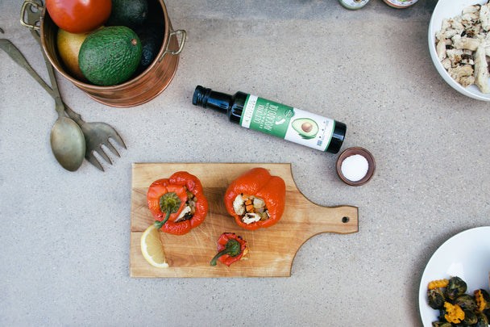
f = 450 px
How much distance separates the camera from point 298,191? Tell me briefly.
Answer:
The distance from the camera to point 298,191 is 29.4 inches.
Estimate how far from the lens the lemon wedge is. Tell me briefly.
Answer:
The depth of the lemon wedge is 28.0 inches.
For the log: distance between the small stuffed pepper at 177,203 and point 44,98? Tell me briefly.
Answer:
Straight-line distance, the small stuffed pepper at 177,203 to point 44,98: 12.6 inches.
